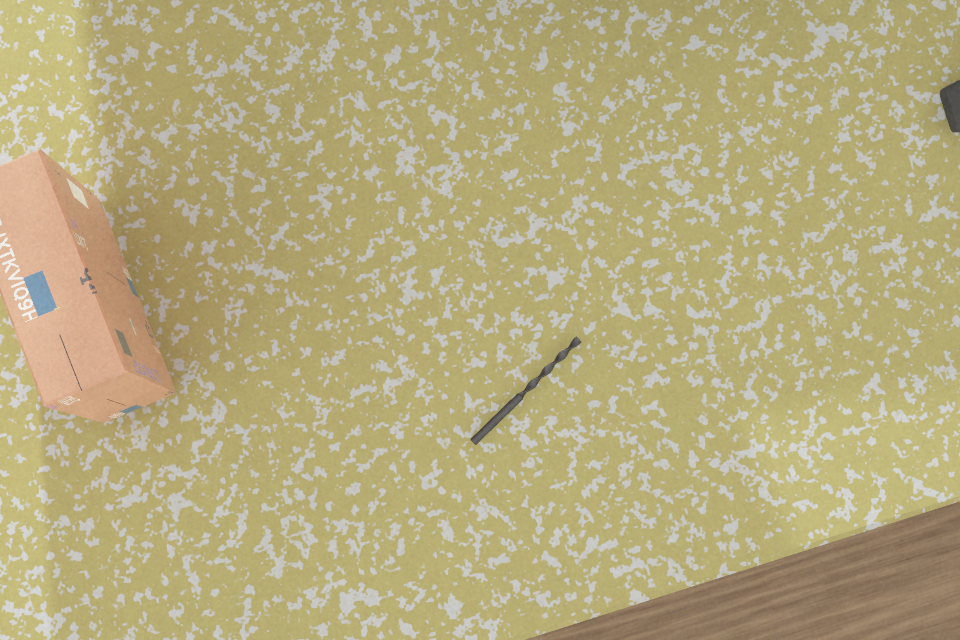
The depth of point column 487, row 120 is 60.3 cm.
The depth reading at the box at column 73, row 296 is 51.1 cm.
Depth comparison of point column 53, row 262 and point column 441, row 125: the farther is point column 441, row 125.
